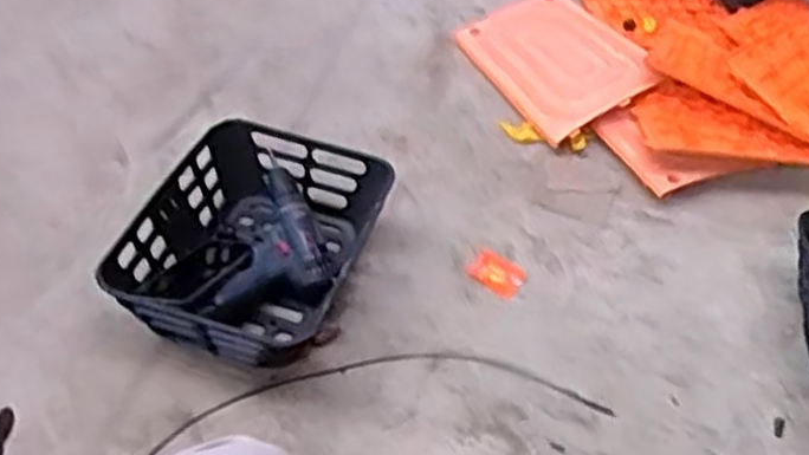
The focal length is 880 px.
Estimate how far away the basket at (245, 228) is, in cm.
116.8
